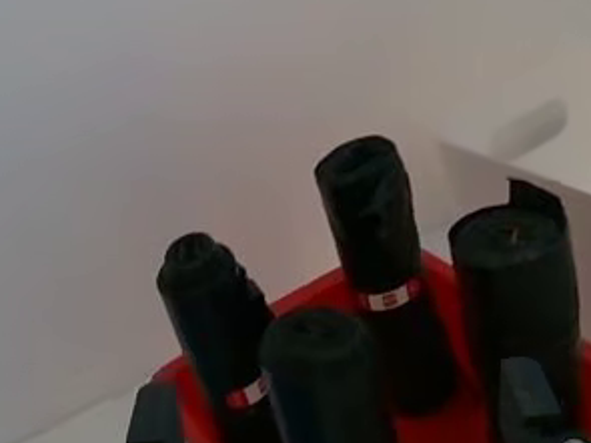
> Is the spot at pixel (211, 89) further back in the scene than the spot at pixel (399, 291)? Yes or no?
Yes
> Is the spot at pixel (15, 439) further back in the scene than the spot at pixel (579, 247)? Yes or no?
Yes
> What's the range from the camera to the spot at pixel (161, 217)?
0.518 m
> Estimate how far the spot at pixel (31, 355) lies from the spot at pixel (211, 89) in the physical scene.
0.203 m
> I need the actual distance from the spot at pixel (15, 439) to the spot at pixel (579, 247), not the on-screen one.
0.370 m
